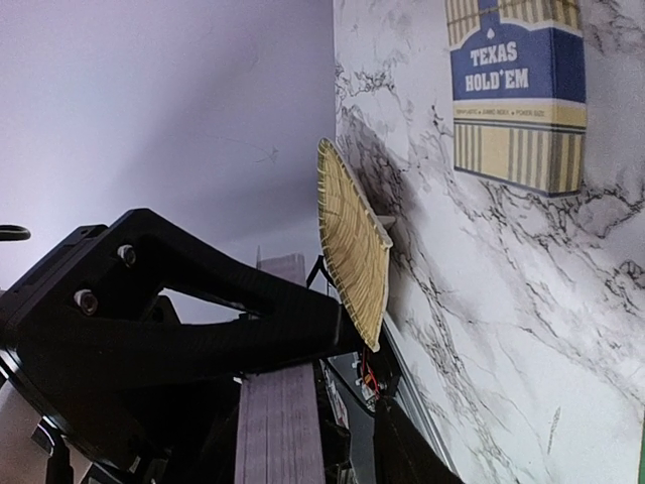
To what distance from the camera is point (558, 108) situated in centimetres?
8.8

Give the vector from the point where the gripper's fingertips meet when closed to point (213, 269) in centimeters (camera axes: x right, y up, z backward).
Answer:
(-2.9, 4.3, 0.0)

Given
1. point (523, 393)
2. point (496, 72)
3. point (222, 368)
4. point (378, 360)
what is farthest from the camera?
point (378, 360)

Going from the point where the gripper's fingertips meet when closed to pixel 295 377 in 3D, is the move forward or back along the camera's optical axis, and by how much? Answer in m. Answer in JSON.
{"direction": "back", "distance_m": 0.021}

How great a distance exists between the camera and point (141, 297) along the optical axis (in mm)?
97

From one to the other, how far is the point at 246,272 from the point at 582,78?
12.9 cm

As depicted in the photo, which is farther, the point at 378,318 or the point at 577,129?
the point at 378,318

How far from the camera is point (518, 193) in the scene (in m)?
0.138

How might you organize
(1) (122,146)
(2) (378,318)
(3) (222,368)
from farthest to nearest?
(1) (122,146) → (2) (378,318) → (3) (222,368)

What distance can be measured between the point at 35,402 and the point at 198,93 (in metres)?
0.441

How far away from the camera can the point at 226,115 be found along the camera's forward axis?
455 millimetres

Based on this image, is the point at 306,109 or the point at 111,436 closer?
the point at 111,436

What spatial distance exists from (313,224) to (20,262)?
1.904 ft

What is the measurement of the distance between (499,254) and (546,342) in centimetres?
5.1

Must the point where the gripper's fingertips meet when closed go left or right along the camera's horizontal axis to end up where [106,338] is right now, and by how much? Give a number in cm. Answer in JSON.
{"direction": "left", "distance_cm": 4.7}

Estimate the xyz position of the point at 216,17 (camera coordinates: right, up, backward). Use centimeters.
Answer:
(-12.7, 28.8, -37.6)

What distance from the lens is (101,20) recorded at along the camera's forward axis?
33.8 centimetres

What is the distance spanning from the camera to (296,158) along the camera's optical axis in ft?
1.676

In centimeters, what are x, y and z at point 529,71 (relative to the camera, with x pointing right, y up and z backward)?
(7.4, 5.8, -9.4)

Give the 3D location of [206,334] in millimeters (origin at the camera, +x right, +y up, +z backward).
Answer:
(-24, -21, -73)

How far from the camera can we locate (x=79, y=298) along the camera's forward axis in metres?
0.071

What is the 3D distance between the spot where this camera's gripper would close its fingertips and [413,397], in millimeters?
237

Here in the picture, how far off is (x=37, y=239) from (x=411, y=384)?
63.5cm

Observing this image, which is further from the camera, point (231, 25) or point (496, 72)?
point (231, 25)

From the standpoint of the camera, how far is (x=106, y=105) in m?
0.407

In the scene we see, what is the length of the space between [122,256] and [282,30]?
42.1 centimetres

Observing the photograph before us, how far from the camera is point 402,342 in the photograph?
309 mm
